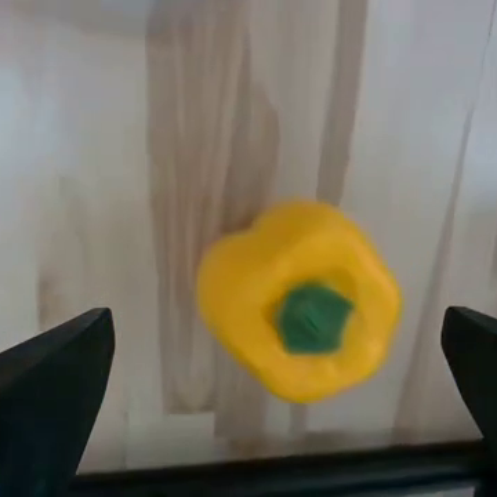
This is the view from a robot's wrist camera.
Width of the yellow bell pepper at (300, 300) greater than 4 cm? yes
